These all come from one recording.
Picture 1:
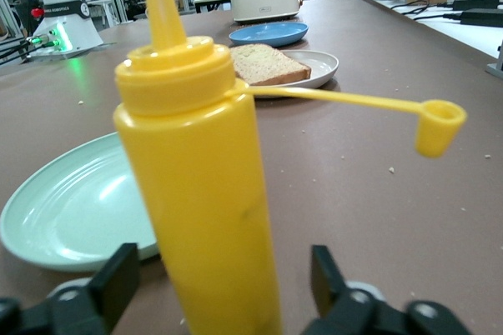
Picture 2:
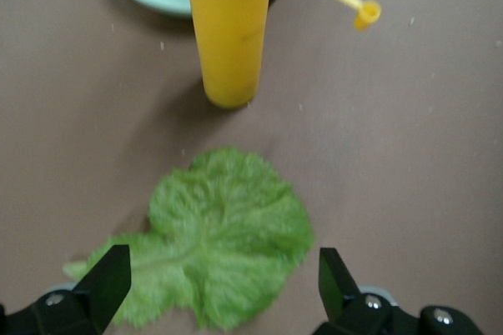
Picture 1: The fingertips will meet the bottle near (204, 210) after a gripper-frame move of 0.4 centimeters left, 4.2 centimeters up and 5.3 centimeters back.
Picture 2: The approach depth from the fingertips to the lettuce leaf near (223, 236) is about 6.3 centimeters.
